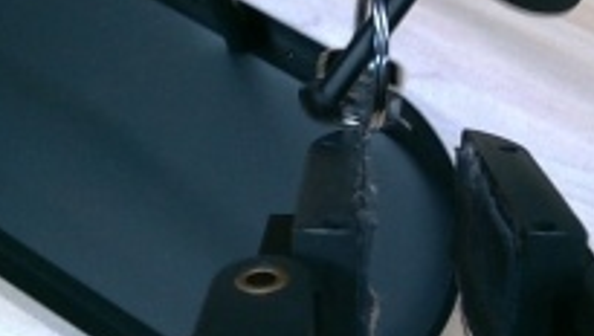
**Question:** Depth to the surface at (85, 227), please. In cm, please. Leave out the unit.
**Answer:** 30

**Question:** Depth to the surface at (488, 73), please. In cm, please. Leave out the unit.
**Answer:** 30

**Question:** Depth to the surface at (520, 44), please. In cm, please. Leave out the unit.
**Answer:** 30

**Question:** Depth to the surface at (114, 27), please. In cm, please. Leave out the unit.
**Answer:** 32

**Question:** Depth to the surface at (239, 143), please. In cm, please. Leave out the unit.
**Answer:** 31

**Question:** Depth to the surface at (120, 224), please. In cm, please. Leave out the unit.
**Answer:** 30

